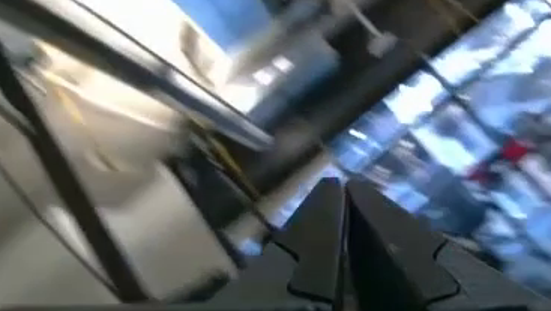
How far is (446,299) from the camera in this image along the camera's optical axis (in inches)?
2.38

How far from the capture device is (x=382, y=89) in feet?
14.478

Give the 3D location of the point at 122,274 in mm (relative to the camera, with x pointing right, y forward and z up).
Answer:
(-248, 833, -192)

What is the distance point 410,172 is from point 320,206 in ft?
14.465

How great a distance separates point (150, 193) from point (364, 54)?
7.385 ft

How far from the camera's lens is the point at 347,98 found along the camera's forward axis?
4497 millimetres

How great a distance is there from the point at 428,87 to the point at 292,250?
449.2cm

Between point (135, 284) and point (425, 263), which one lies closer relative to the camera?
point (425, 263)

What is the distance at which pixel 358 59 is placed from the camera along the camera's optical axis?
4.483 m

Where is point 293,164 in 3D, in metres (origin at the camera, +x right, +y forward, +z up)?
(0.177, 4.616, -0.077)

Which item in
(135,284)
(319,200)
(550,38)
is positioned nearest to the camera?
(319,200)

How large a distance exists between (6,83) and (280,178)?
3803mm

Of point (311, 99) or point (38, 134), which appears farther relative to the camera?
point (311, 99)

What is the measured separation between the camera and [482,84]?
163.95 inches

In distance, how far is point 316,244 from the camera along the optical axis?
0.244 feet

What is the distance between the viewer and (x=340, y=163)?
450.1 cm

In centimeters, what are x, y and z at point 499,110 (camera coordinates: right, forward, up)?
(195.2, 411.7, 39.1)

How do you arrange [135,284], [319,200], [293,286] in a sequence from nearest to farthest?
[293,286], [319,200], [135,284]

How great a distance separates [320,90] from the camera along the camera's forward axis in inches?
179.83

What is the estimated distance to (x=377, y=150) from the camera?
445.2 centimetres

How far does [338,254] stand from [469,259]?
19mm

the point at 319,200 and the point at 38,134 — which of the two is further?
the point at 38,134
